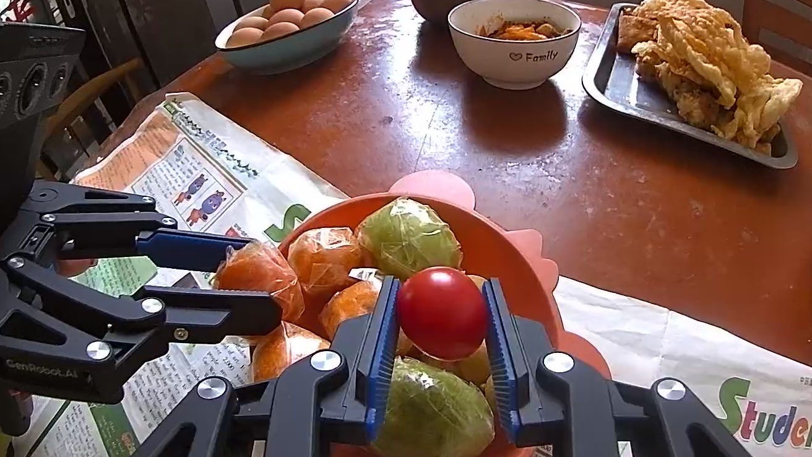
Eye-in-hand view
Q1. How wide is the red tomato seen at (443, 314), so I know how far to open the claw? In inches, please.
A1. 1.2 in

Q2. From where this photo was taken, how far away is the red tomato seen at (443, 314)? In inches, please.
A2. 4.1 in

